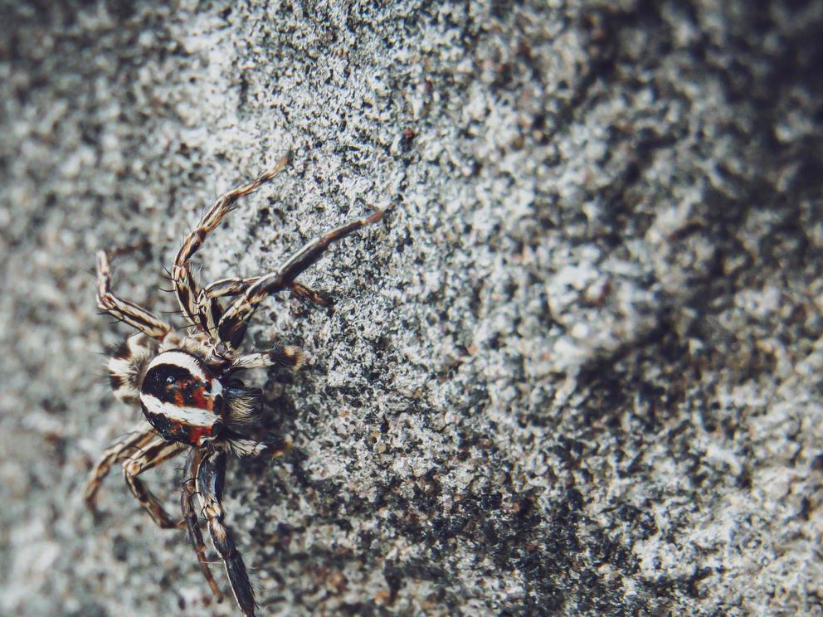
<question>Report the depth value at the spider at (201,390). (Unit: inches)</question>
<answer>1.5 inches</answer>
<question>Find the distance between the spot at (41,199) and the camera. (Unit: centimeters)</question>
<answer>4.5 centimeters</answer>
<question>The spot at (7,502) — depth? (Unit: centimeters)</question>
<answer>4.7 centimeters</answer>
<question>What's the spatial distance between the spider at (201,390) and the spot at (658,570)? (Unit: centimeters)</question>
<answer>2.1 centimeters</answer>
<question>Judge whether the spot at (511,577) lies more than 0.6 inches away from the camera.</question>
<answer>yes</answer>
